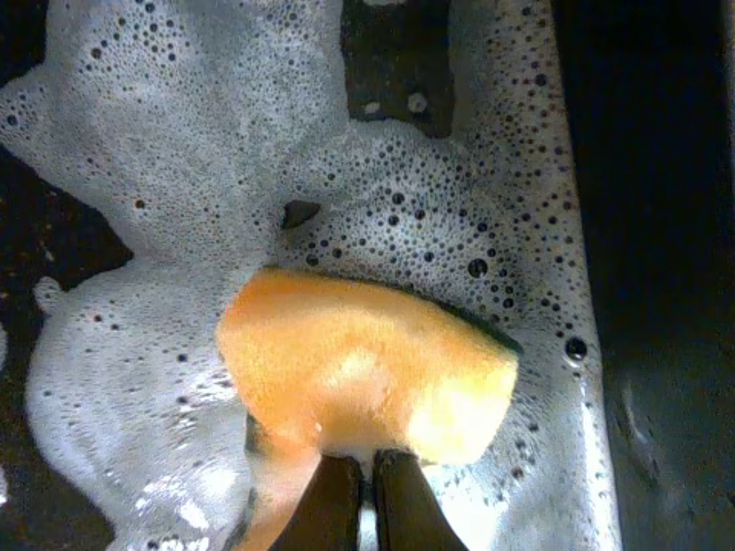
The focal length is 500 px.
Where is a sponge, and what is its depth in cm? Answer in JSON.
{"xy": [366, 374], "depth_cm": 9.0}
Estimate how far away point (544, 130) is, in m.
0.091
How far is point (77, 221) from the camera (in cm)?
10.0
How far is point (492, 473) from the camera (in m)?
0.102
